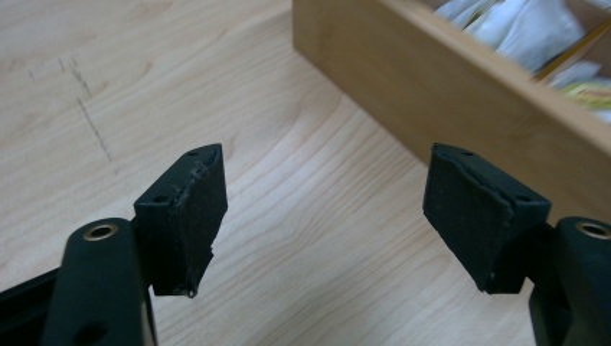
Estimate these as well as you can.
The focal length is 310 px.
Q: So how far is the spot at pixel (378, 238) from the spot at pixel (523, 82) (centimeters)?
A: My estimate is 9.6cm.
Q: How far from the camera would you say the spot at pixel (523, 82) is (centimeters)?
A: Roughly 12.2cm.
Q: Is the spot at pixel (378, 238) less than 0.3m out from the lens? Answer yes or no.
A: Yes
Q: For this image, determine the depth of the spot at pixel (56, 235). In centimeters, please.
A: It's about 16.5cm away.
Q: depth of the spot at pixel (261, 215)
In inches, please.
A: Close to 6.8in.
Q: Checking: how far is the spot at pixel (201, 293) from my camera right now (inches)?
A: I'd say 6.0in.
